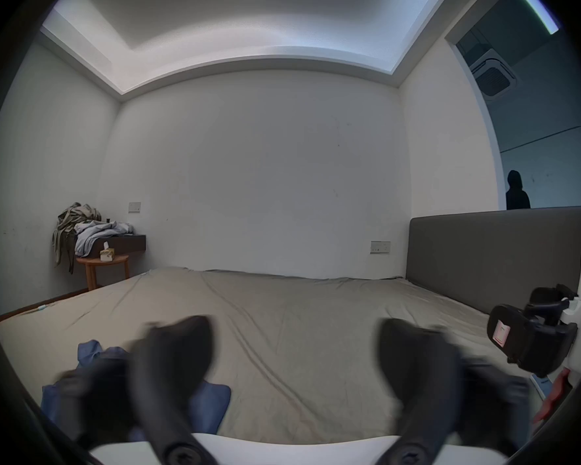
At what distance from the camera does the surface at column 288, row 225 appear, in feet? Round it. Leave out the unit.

4

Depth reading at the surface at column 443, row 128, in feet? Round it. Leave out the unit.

3

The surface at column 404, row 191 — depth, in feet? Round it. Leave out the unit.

4

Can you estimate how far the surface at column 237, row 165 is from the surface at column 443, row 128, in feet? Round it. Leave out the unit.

5

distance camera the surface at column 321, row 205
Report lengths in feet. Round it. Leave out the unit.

4

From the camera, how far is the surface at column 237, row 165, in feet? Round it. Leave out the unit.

4

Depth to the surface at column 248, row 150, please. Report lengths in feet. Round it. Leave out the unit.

4

